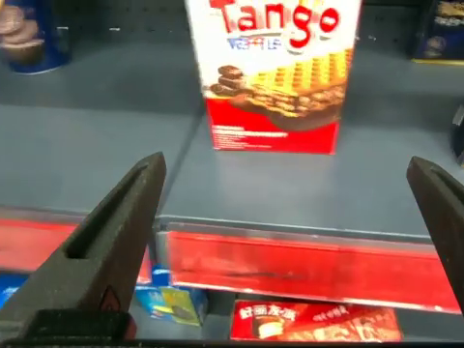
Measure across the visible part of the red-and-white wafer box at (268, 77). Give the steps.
Actual span ≈ 10.2 cm
Edge pixels: (199, 77), (348, 77)
Span in pixels = 348 − 199 = 149 px
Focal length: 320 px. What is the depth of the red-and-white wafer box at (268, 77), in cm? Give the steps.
Distance = focal length × actual span ÷ span in pixels = 320 × 10.2 ÷ 149 = 21.9 cm
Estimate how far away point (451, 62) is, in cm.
37.0
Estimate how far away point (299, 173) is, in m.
0.246
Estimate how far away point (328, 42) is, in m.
0.199
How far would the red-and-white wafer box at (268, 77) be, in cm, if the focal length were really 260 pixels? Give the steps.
Distance = focal length × actual span ÷ span in pixels = 260 × 10.2 ÷ 149 = 17.8 cm
